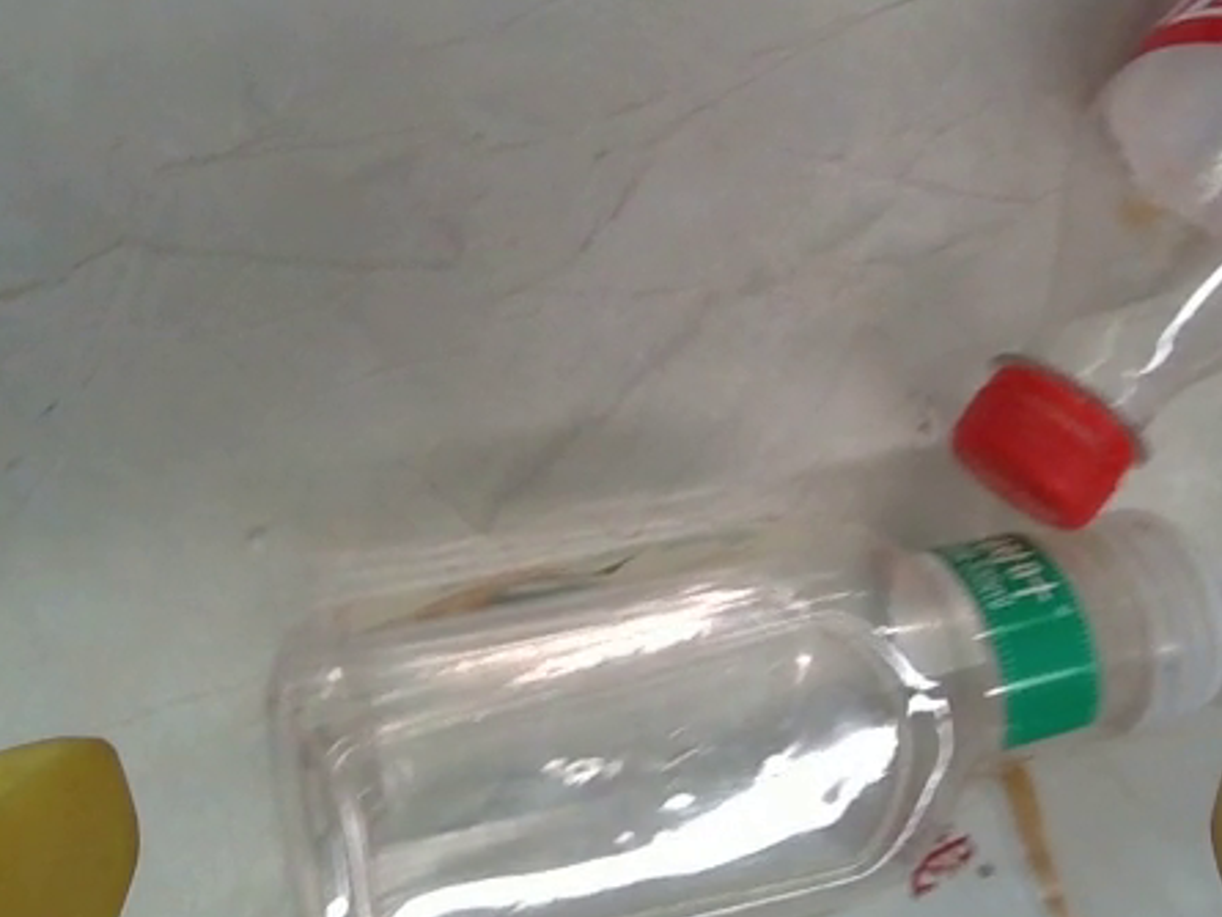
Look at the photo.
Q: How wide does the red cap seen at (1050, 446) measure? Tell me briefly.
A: 3 cm or so.
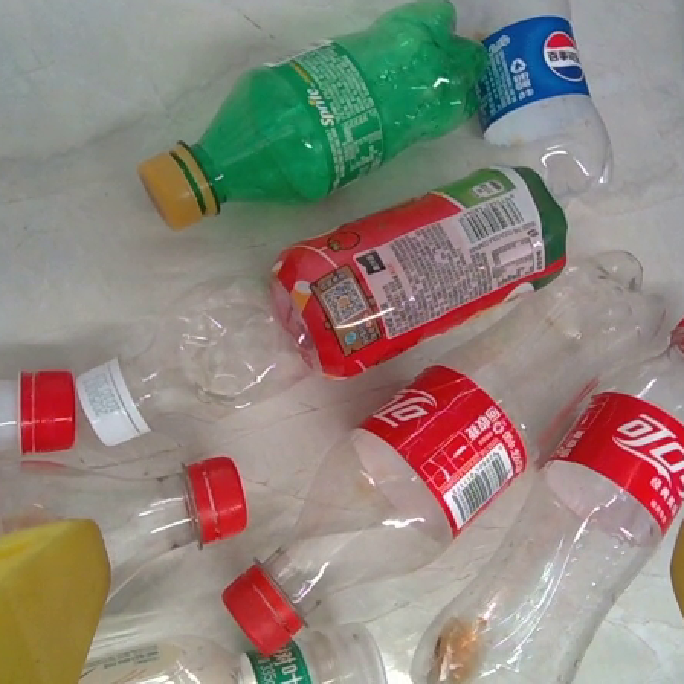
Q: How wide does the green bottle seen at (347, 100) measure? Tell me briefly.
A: 5 cm or so.
